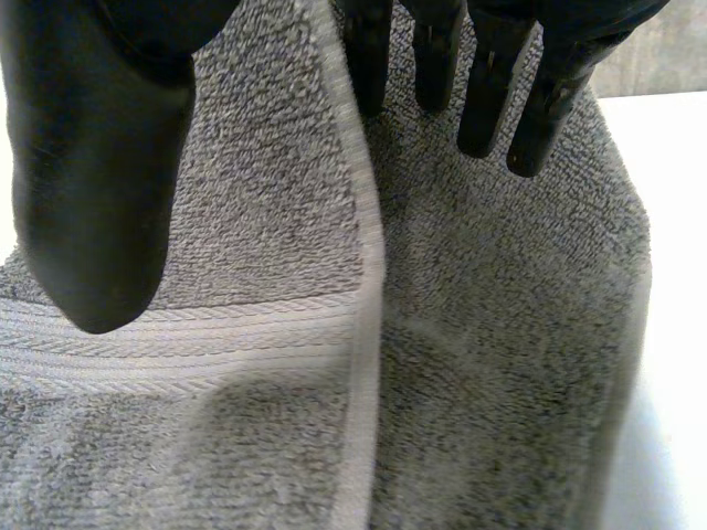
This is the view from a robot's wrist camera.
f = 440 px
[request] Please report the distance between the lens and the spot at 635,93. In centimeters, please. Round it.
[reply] Close to 57 cm.
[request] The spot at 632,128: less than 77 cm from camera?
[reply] yes
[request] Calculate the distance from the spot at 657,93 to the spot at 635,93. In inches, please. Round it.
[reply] roughly 1 in
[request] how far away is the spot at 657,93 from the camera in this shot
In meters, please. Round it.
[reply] Its depth is about 0.56 m.
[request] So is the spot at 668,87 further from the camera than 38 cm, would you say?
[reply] yes
